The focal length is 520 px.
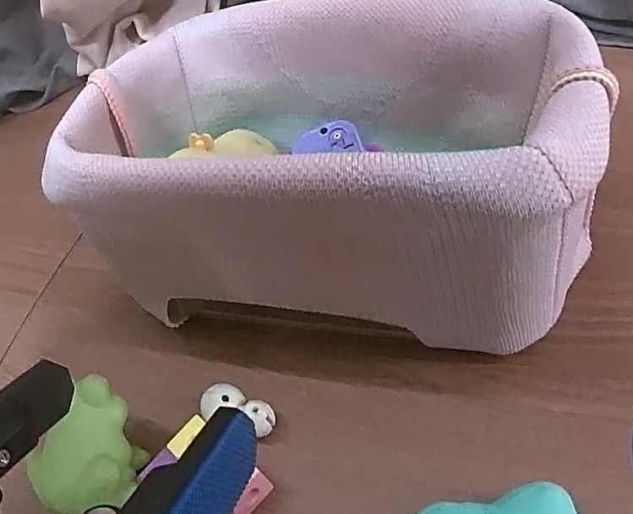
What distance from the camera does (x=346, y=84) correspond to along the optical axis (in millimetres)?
261

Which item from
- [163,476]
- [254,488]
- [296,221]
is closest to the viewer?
[163,476]

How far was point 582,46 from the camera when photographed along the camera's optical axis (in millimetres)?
158

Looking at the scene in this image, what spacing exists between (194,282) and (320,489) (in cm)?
10.0

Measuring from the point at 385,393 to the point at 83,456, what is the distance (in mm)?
130

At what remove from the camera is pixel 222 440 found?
4.04 inches

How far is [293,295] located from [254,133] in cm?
10.1

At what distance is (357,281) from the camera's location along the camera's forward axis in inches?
7.35

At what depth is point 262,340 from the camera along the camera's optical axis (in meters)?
0.249

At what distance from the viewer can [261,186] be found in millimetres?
154

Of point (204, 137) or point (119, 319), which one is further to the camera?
point (119, 319)

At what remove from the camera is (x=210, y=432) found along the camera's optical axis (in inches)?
4.10

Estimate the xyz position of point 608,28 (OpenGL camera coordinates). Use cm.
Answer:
(26.4, 22.3, -40.1)

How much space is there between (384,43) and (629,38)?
1.042 ft

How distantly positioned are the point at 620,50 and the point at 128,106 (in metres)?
0.423

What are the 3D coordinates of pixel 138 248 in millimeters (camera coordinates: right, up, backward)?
(-77, 3, -213)

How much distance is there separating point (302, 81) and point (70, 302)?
7.63 inches

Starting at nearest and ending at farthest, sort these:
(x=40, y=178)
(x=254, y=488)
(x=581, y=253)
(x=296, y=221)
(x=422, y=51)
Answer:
(x=296, y=221)
(x=254, y=488)
(x=581, y=253)
(x=422, y=51)
(x=40, y=178)

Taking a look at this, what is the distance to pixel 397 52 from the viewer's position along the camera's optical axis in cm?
23.9

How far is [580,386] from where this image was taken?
192 mm

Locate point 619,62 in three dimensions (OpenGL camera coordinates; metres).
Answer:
(0.258, 0.177, -0.379)

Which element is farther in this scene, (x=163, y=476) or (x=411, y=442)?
(x=411, y=442)

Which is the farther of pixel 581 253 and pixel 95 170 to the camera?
pixel 581 253
